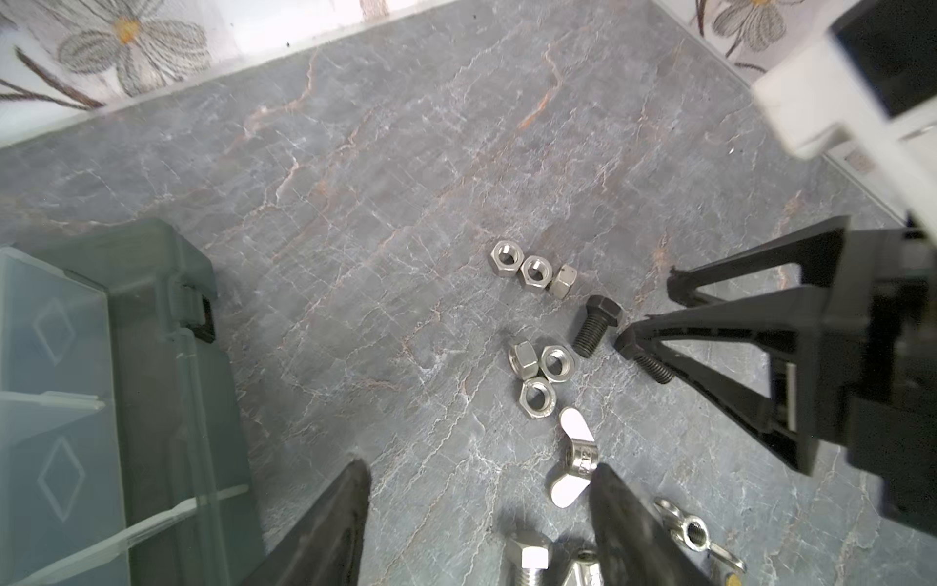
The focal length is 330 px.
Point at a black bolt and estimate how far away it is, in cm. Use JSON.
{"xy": [603, 312], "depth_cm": 22.5}
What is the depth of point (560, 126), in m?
0.306
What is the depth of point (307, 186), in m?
0.254
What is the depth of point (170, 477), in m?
0.180
